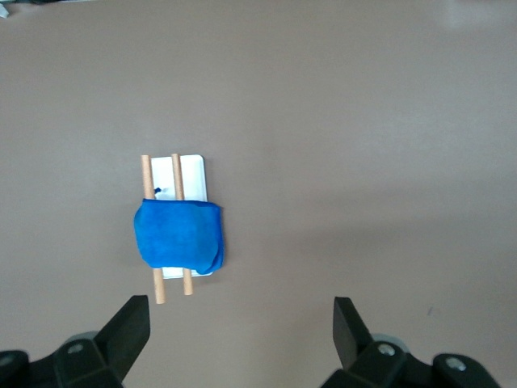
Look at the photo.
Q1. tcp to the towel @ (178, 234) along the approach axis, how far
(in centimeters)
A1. 36.2 cm

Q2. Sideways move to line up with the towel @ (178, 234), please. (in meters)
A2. left: 0.129 m

